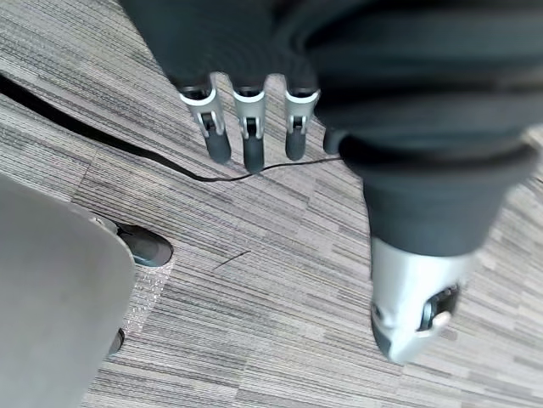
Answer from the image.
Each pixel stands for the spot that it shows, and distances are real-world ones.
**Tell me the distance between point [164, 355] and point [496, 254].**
around 1093 mm

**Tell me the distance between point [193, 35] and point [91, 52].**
around 617 mm

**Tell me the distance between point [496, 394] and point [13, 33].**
around 1647 mm

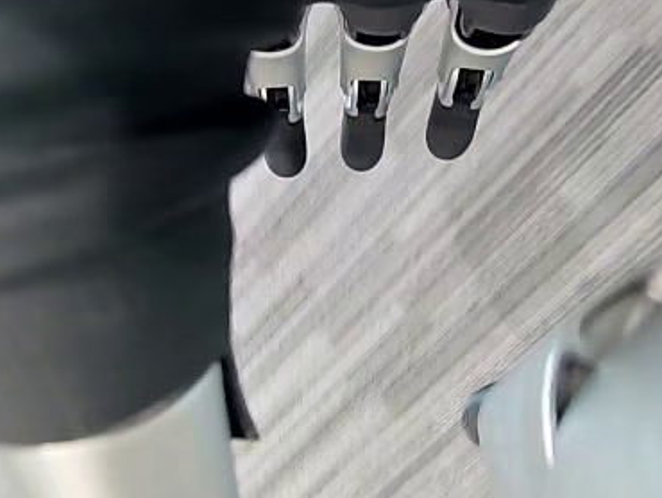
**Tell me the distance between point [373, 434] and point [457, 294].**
around 187 mm

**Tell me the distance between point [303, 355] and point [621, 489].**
around 559 mm

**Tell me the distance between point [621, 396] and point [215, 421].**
around 89 mm

